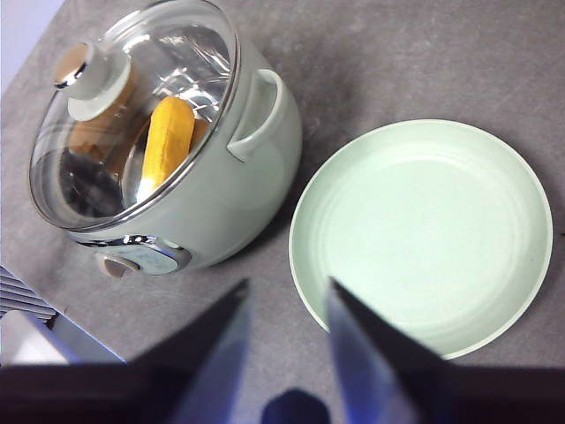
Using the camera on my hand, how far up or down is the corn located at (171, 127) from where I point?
0.004 m up.
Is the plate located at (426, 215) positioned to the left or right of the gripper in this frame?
Right.
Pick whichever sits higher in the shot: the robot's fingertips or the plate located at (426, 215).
The plate located at (426, 215).
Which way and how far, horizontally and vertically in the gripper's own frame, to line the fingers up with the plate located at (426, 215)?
0.115 m to the right; 0.052 m down.
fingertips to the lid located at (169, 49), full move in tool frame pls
0.126 m to the left; 0.079 m up; 0.341 m forward.
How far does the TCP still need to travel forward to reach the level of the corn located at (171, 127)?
~0.297 m.
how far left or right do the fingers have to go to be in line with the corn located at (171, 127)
0.120 m to the left.
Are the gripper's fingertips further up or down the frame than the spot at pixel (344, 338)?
Up.
